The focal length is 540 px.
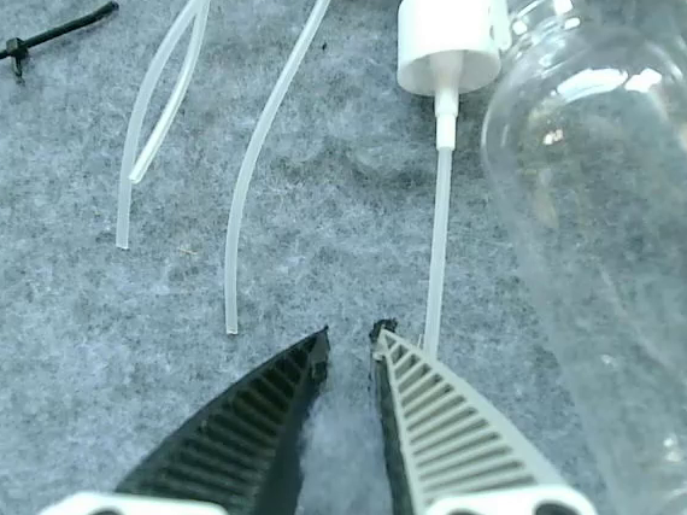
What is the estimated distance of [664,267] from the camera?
12.2cm

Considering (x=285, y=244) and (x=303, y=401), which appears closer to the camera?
(x=303, y=401)

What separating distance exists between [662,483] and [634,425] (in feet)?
0.043

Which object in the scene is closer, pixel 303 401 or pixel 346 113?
pixel 303 401

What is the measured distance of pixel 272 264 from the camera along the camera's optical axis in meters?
0.142

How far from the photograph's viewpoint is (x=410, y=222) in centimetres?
13.5

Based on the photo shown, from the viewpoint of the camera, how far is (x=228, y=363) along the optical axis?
0.472ft

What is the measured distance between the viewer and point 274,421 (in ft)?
0.326

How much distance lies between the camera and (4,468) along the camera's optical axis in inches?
6.22

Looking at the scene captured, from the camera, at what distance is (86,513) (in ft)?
0.238

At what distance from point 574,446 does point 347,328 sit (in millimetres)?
59

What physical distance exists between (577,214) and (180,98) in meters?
0.108

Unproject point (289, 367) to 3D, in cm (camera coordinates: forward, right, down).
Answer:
(11.5, -1.1, 2.3)

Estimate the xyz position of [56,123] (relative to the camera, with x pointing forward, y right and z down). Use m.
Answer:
(0.161, -0.084, -0.039)

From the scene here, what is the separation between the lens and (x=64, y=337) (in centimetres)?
15.6

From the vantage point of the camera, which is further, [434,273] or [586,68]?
[434,273]

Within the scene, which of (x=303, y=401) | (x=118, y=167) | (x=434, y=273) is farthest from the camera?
(x=118, y=167)

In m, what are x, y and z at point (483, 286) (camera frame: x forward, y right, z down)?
(0.130, 0.034, 0.007)

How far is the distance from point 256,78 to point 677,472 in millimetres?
138

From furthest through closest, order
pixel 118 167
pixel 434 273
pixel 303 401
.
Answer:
1. pixel 118 167
2. pixel 434 273
3. pixel 303 401

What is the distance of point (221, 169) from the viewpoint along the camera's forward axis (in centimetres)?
14.7
